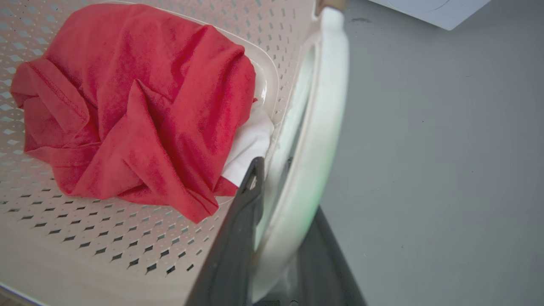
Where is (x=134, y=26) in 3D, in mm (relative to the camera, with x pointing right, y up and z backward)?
(-142, 130, -215)

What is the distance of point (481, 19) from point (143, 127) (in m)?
0.67

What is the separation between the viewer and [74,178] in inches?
7.74

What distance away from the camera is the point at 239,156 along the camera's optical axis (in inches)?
8.42

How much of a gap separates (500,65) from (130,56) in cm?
66.1

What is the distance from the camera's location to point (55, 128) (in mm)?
207

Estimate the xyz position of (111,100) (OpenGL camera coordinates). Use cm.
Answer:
(-15.6, 5.1, -20.4)

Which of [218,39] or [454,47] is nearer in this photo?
[218,39]

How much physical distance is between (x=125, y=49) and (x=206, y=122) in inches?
4.73

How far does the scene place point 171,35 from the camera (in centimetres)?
21.8

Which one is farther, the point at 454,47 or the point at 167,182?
the point at 454,47

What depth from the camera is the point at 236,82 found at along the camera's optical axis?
20.6 centimetres

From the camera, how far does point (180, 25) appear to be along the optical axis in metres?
0.22

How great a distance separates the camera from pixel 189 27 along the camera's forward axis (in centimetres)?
21.7

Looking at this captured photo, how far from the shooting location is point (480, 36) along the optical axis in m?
0.42

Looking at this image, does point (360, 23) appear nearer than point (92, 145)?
No

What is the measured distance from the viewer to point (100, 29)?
220mm

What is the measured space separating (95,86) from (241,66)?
5.94 inches

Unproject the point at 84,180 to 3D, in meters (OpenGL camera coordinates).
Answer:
(-0.173, -0.027, -0.191)

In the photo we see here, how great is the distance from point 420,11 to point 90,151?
23.84 inches

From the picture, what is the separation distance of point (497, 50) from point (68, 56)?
74.0cm
